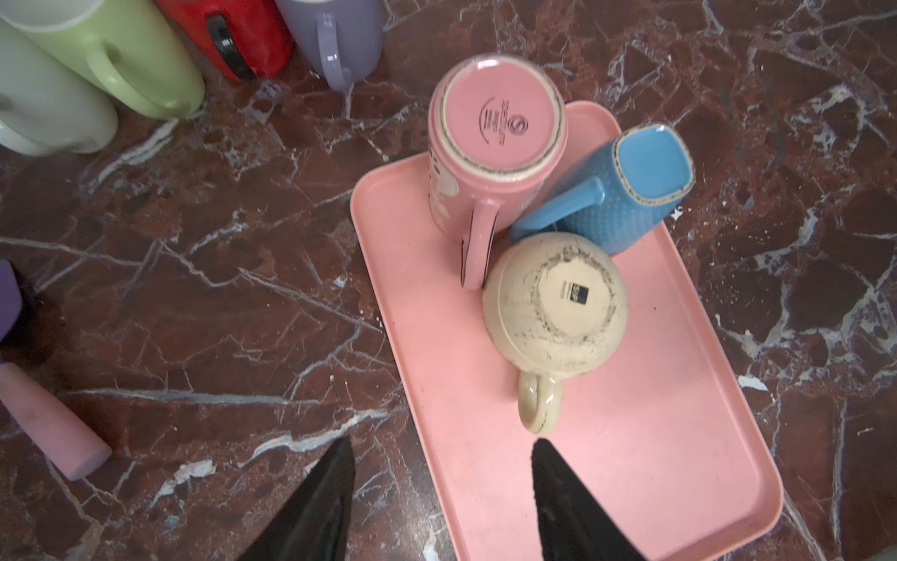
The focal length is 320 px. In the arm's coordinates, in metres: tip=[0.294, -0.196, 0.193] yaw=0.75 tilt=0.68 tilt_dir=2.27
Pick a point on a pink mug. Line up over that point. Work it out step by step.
Pink mug: at (496, 123)
Where the gripper would land: (434, 390)
Offset right in the image ≈ 0.036 m
Offset up in the image ≈ 0.156 m
Image right, in the arm's axes = (cos(yaw), sin(yaw)) = (cos(0.75), sin(0.75)) = (0.732, 0.682)
Image up, in the arm's axes = (-sin(yaw), cos(yaw)) = (-0.682, 0.732)
Move = offset right * image right + offset up * image up = 0.036 * (0.732, 0.682) + 0.156 * (-0.682, 0.732) = (-0.080, 0.139) m
Target = tip + move = (0.294, -0.196) + (-0.080, 0.139) = (0.214, -0.057) m
Length of the move = sqrt((-0.080)^2 + 0.139^2) = 0.160 m
Already lined up (within 0.02 m)? 0.160 >= 0.02, so no
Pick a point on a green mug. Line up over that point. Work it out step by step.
Green mug: at (113, 39)
Where the gripper would land: (434, 390)
Offset right in the image ≈ -0.227 m
Offset up in the image ≈ 0.230 m
Image right, in the arm's axes = (cos(yaw), sin(yaw)) = (cos(0.75), sin(0.75)) = (0.732, 0.682)
Image up, in the arm's axes = (-sin(yaw), cos(yaw)) = (-0.682, 0.732)
Move = offset right * image right + offset up * image up = -0.227 * (0.732, 0.682) + 0.230 * (-0.682, 0.732) = (-0.323, 0.014) m
Target = tip + move = (0.294, -0.196) + (-0.323, 0.014) = (-0.029, -0.182) m
Length of the move = sqrt((-0.323)^2 + 0.014^2) = 0.323 m
Already lined up (within 0.02 m)? 0.323 >= 0.02, so no
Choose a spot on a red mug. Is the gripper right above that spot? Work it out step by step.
Red mug: at (238, 32)
Where the gripper would land: (434, 390)
Offset right in the image ≈ -0.162 m
Offset up in the image ≈ 0.269 m
Image right, in the arm's axes = (cos(yaw), sin(yaw)) = (cos(0.75), sin(0.75)) = (0.732, 0.682)
Image up, in the arm's axes = (-sin(yaw), cos(yaw)) = (-0.682, 0.732)
Move = offset right * image right + offset up * image up = -0.162 * (0.732, 0.682) + 0.269 * (-0.682, 0.732) = (-0.302, 0.086) m
Target = tip + move = (0.294, -0.196) + (-0.302, 0.086) = (-0.008, -0.110) m
Length of the move = sqrt((-0.302)^2 + 0.086^2) = 0.314 m
Lined up (within 0.02 m)? 0.314 >= 0.02, so no
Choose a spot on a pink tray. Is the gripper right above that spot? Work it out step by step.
Pink tray: at (658, 439)
Where the gripper would land: (434, 390)
Offset right in the image ≈ 0.194 m
Offset up in the image ≈ -0.040 m
Image right, in the arm's axes = (cos(yaw), sin(yaw)) = (cos(0.75), sin(0.75)) = (0.732, 0.682)
Image up, in the arm's axes = (-sin(yaw), cos(yaw)) = (-0.682, 0.732)
Move = offset right * image right + offset up * image up = 0.194 * (0.732, 0.682) + (-0.040) * (-0.682, 0.732) = (0.169, 0.103) m
Target = tip + move = (0.294, -0.196) + (0.169, 0.103) = (0.463, -0.093) m
Length of the move = sqrt(0.169^2 + 0.103^2) = 0.198 m
Lined up (within 0.02 m)? 0.198 >= 0.02, so no
